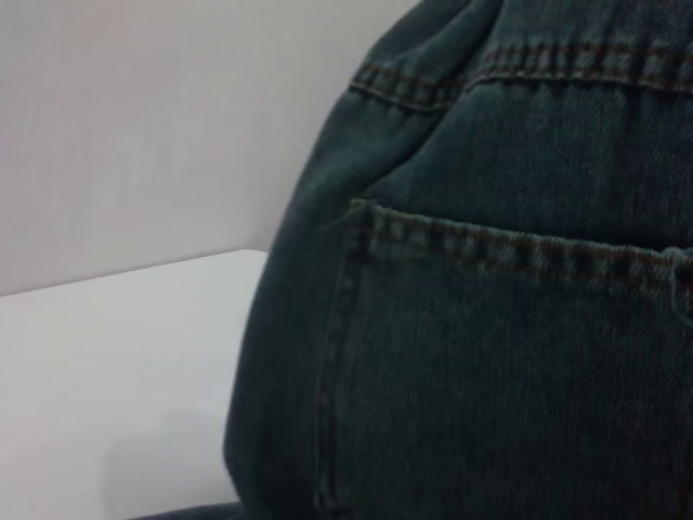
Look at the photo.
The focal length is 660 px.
(1) Estimate depth: the surface at x=158, y=30. (Unit: centimeters)
Solution: Its depth is about 48.2 cm.
(2) Find the distance between the surface at x=106, y=278 and the camera. (Unit: centimeters)
Solution: 51.6 cm from the camera.
(3) Can you tell if the surface at x=50, y=291 is more than 22 cm away from the camera?
Solution: Yes
(4) Camera-to-surface at x=87, y=441 range? (Unit: centimeters)
Solution: Depth: 32.0 cm.
(5) Please determine how far apart the surface at x=69, y=329 and the surface at x=87, y=441 are. (Unit: centimeters)
Solution: The distance is about 12.2 cm.
(6) Which is farther out, the surface at x=67, y=153 or the surface at x=237, y=298?
Solution: The more distant is the surface at x=237, y=298.
(7) What's the depth to the surface at x=69, y=329? (Unit: centimeters)
Solution: 42.3 cm or so.
(8) Please compute the straight-line distance between the surface at x=158, y=30 and the surface at x=237, y=298. (Unit: centimeters)
Solution: roughly 21.5 cm
